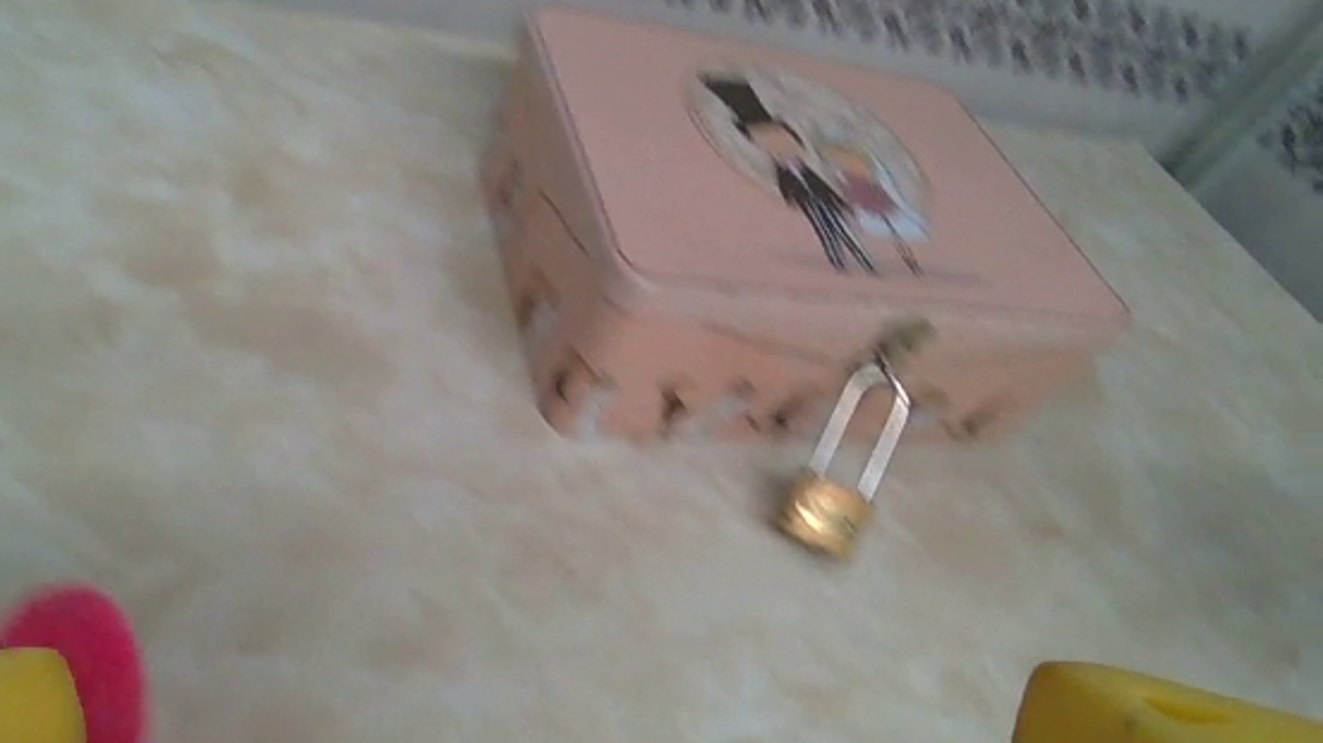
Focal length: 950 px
1. Seen from the reverse side of a transparent slide of this photo, which side of the pink plush toy is the brass padlock on: left or right?
Left.
2. If we want the brass padlock and the pink plush toy less likely to touch, which way should the brass padlock be nudged sideways in the picture, left or right?
Right.
3. A list sorted from nearest to farthest from the camera puts the brass padlock before the pink plush toy. Is that order correct or wrong?
Wrong.
